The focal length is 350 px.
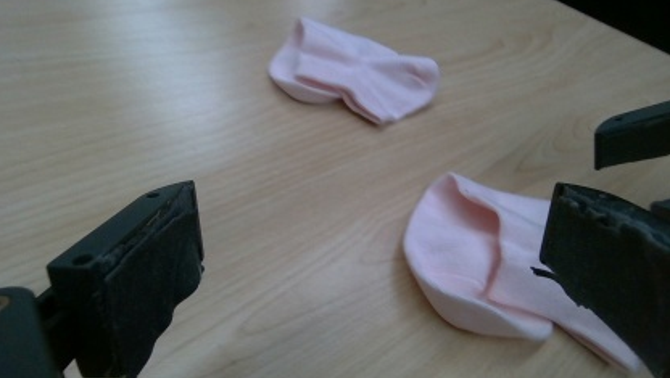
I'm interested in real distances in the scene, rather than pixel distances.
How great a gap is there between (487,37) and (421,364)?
13.55 inches

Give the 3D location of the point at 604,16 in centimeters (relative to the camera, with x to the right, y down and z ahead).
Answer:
(39.2, -25.0, 50.3)

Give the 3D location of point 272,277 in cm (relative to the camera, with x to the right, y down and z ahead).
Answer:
(-2.5, 3.6, 14.3)

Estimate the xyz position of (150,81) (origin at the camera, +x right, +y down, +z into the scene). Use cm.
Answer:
(-11.6, -6.8, 21.7)

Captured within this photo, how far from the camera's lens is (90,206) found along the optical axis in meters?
0.151

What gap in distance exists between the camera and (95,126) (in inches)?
7.21

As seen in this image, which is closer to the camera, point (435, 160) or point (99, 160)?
point (99, 160)

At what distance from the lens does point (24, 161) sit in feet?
0.527

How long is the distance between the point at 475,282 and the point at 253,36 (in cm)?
24.1

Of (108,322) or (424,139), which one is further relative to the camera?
(424,139)

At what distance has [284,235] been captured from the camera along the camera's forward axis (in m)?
0.158

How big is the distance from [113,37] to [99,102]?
77mm

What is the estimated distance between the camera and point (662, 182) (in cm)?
23.8

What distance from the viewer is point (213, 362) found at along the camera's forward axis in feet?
0.390

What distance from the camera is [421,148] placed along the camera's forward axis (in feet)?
0.712

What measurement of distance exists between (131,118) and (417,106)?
177mm

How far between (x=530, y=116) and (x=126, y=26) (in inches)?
12.31

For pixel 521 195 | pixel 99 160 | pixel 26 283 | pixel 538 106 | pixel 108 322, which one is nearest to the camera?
pixel 108 322

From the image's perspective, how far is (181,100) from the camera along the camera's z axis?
20.9 centimetres

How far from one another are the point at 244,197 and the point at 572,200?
133 mm

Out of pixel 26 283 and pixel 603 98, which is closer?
pixel 26 283

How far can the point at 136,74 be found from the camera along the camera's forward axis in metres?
0.218

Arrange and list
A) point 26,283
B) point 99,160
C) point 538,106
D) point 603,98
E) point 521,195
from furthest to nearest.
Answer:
1. point 603,98
2. point 538,106
3. point 521,195
4. point 99,160
5. point 26,283
